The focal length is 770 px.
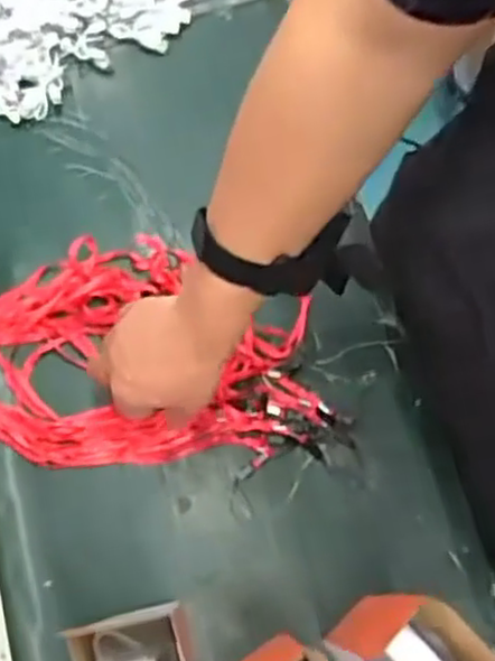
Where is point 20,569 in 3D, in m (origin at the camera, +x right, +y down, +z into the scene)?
(-0.196, 0.207, 0.639)

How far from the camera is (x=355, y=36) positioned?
39.2 cm

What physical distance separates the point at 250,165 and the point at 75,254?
30.7cm

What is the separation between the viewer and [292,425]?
69.5 centimetres

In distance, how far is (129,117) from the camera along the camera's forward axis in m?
0.804

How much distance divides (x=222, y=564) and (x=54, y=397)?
0.714 feet

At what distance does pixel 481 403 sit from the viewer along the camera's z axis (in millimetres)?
803

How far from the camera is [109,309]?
0.711 m

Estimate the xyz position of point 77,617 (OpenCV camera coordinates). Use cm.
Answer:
(-14.4, 24.4, 63.0)

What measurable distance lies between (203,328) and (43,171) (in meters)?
0.321

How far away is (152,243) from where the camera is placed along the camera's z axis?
0.736 m

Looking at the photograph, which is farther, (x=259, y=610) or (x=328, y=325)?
(x=328, y=325)

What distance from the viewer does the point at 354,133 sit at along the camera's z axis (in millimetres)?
433

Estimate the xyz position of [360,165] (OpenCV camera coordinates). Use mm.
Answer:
(61, -93, 457)

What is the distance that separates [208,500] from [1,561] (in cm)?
18.9

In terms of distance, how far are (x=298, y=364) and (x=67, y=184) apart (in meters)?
0.294

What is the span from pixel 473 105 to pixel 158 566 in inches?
17.25

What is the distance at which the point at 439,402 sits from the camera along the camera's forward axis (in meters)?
0.803

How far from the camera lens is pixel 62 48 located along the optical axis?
2.626 feet
